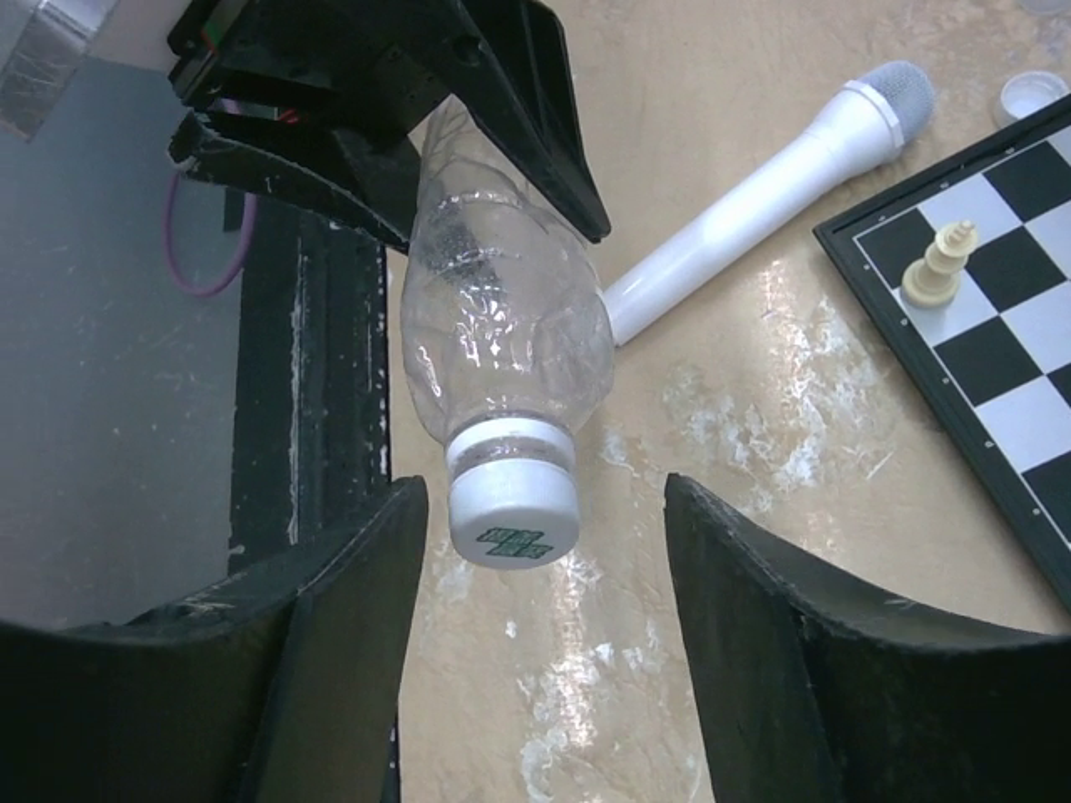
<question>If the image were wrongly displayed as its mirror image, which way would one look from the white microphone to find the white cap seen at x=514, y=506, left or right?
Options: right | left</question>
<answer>right</answer>
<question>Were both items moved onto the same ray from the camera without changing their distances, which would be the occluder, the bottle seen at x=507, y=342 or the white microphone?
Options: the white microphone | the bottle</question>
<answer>the bottle</answer>
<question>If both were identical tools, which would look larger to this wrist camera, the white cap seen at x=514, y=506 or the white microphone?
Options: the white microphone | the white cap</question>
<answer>the white cap</answer>
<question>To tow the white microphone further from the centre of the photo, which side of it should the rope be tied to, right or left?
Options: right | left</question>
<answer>right</answer>
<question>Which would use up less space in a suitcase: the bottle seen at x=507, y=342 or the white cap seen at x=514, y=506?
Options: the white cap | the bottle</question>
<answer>the white cap</answer>
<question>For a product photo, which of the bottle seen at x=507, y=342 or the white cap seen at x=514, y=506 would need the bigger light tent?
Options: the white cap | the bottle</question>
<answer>the bottle</answer>
